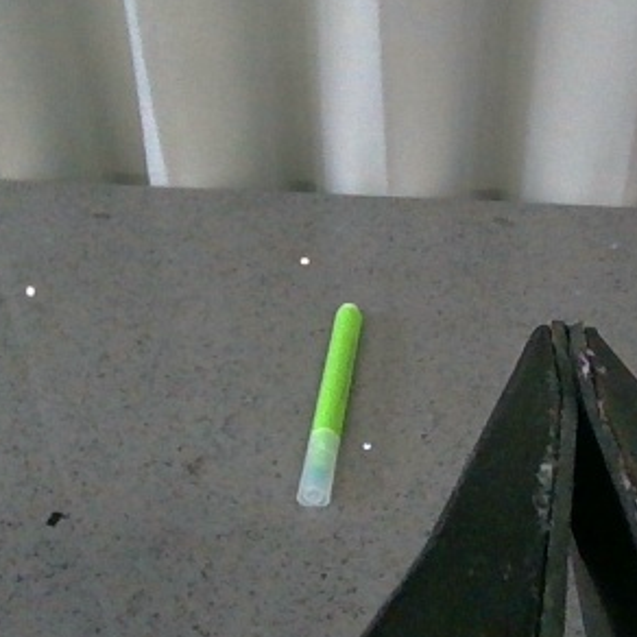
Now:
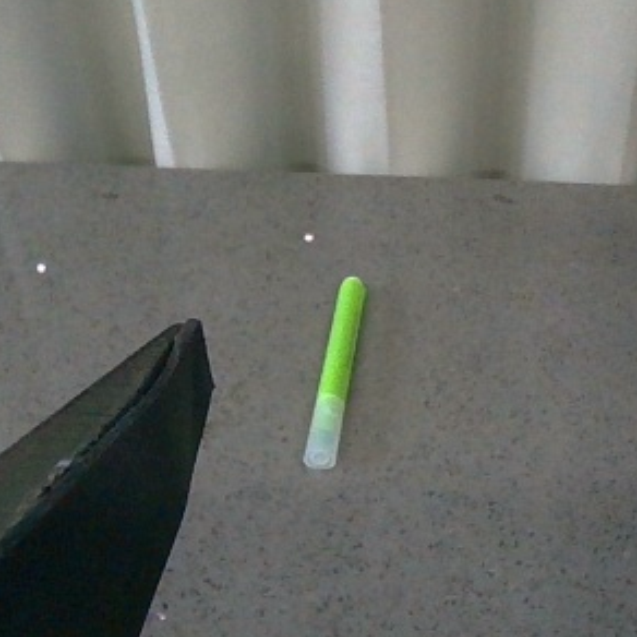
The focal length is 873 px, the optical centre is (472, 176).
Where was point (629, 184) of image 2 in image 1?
[632, 206]
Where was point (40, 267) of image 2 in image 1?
[29, 290]
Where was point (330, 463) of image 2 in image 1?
[324, 501]
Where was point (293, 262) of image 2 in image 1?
[288, 287]
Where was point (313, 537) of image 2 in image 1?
[305, 580]
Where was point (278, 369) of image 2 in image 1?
[271, 400]
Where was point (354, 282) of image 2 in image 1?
[351, 308]
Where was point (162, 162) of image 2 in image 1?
[156, 181]
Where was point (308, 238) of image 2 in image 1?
[304, 262]
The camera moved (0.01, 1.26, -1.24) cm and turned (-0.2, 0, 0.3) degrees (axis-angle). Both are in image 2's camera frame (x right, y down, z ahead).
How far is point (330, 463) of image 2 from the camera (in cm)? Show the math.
Same point in image 1: (324, 501)
Lens distortion: small
Without the rotation = (324, 501) rotated by (0.2, 0, -0.3) degrees = (326, 498)
Parallax in y = 498 − 463 = 35 px
Pixels from centre = 498 − 176 = 322 px
Depth = (focal length × move down − pixels from centre × move ahead) ÷ parallax = (873 × 1.26 − 322 × (-1.24)) ÷ 35 = (1099.98 − (-399.28)) ÷ 35 = 1499.26 ÷ 35 = 42.8 cm
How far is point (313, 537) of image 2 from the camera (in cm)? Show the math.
Same point in image 1: (305, 580)
Lens distortion: small
Without the rotation = (305, 580) rotated by (0.2, 0, -0.3) degrees = (307, 577)
Parallax in y = 577 − 537 = 40 px
Pixels from centre = 577 − 176 = 401 px
Depth = (focal length × move down − pixels from centre × move ahead) ÷ parallax = (873 × 1.26 − 401 × (-1.24)) ÷ 40 = (1099.98 − (-497.24)) ÷ 40 = 1597.22 ÷ 40 = 39.9 cm
